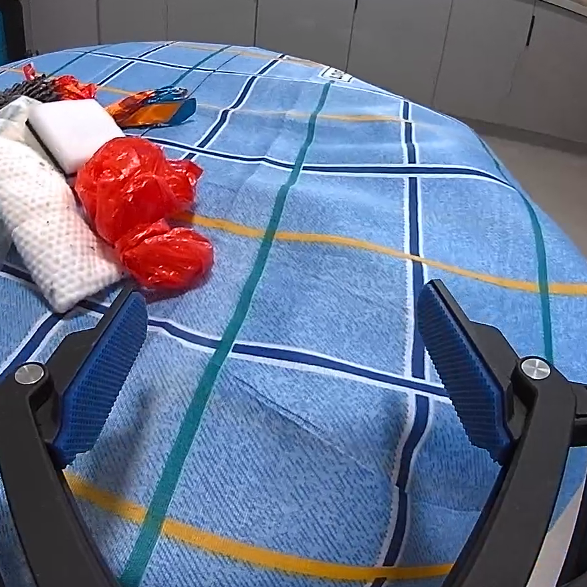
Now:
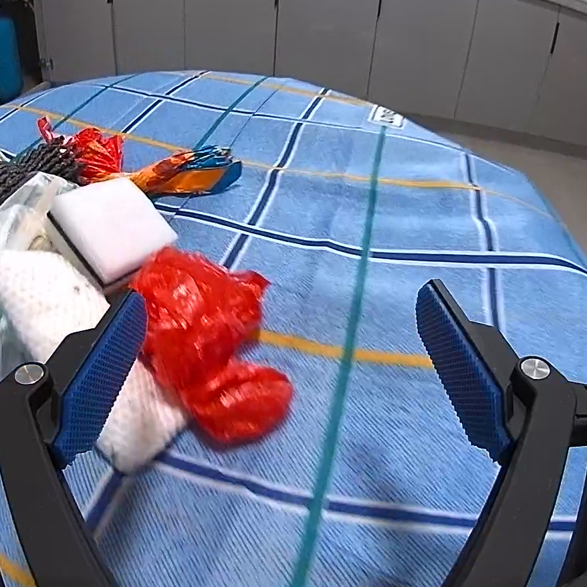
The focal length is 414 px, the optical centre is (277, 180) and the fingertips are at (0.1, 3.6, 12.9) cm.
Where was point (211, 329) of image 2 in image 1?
[142, 180]
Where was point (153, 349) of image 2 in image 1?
[96, 208]
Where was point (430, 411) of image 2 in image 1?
[340, 279]
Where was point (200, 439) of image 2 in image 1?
[129, 290]
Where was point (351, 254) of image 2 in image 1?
[285, 167]
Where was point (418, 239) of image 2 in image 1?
[346, 156]
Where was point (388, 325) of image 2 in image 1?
[308, 214]
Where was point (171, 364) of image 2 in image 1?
[108, 217]
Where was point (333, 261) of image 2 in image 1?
[268, 171]
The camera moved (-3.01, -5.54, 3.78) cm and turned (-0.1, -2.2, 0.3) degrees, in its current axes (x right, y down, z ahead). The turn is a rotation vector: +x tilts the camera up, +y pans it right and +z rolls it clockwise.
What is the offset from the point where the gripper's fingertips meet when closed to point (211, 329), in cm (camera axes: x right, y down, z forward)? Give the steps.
In image 1: (142, 180)
Lens distortion: small
Without the rotation = (142, 180) rotated by (0.1, 2.2, -0.3) degrees = (159, 180)
Disparity in y = 180 - 329 = -149 px
Pixels from centre = 180 - 180 = 0 px
Depth = (focal length · move down - pixels from centre · move ahead) / disparity = (414 · (-5.54) - 0 · 3.78) / (-149) = (-2293.56 - 0) / (-149) = -2293.56 / (-149) = 15.4 cm
Right of the camera ≈ -2.6 cm
Down from the camera ≈ 5.9 cm
Offset = (right, down, depth) - fingertips = (-2.6, 5.9, 15.4) - (0.1, 3.6, 12.9) = (-2.7, 2.3, 2.5) cm
If I closed now, would that point be between the fingertips? no
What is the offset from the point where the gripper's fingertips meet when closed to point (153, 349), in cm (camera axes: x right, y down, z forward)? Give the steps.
In image 1: (96, 208)
Lens distortion: too large to triangulate
Depth by eye ≈ 15.0 cm
Right of the camera ≈ -4.9 cm
Down from the camera ≈ 6.7 cm
Offset = (right, down, depth) - fingertips = (-4.9, 6.7, 15.0) - (0.1, 3.6, 12.9) = (-5.0, 3.1, 2.1) cm
If I closed now, would that point be between the fingertips? no
